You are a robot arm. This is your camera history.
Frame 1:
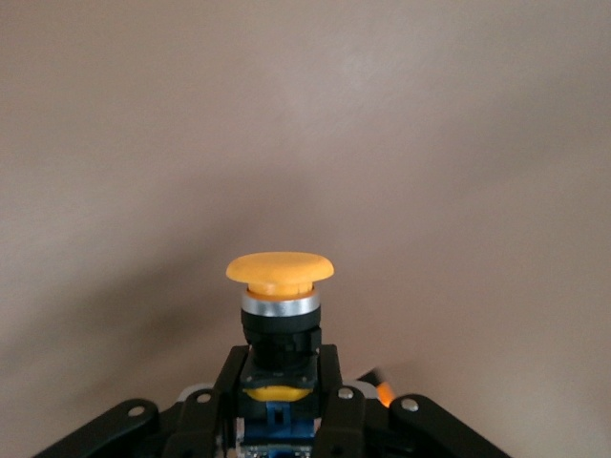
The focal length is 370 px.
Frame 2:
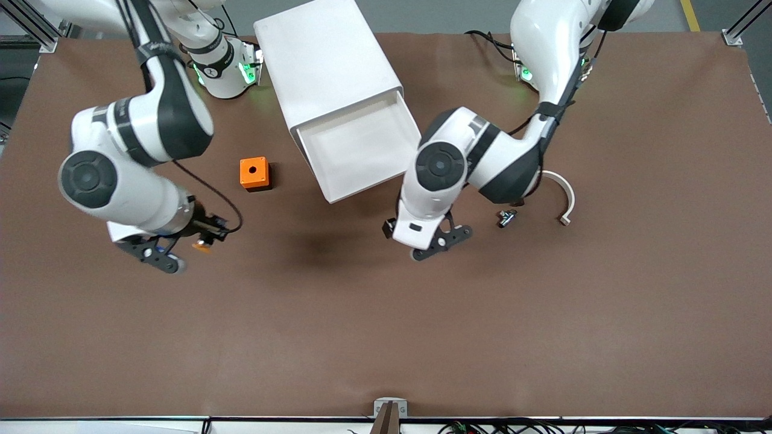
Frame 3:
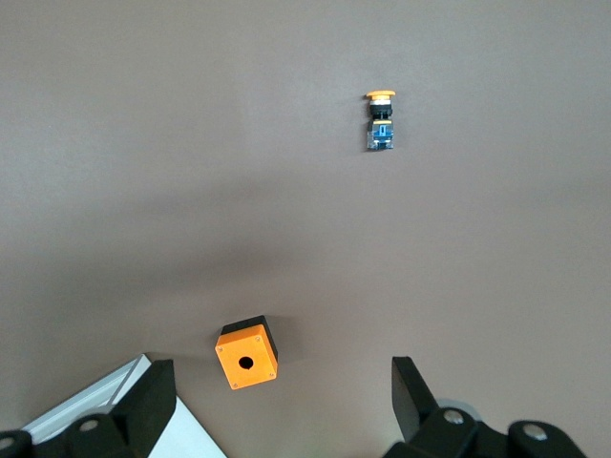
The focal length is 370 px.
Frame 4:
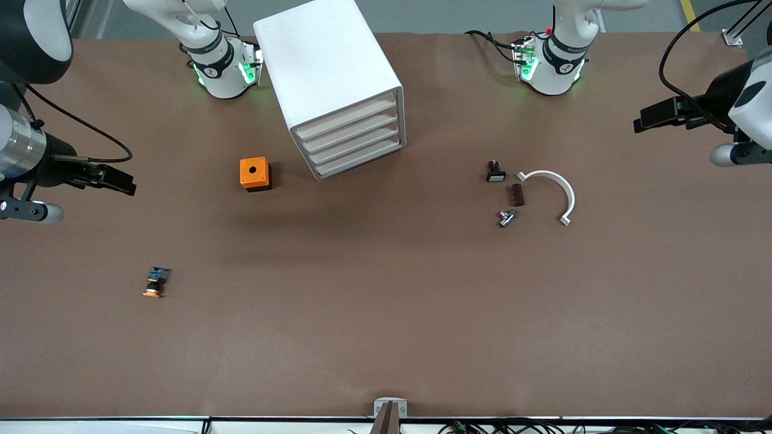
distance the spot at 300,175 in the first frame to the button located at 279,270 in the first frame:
27.8cm
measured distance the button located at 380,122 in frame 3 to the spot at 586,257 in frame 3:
40.7cm
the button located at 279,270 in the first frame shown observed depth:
13.1cm
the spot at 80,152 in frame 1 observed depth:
37.8cm
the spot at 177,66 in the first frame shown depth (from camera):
36.6cm
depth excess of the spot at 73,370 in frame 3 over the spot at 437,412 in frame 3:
51.3cm
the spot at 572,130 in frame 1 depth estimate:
40.9cm
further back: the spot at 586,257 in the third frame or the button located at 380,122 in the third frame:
the spot at 586,257 in the third frame
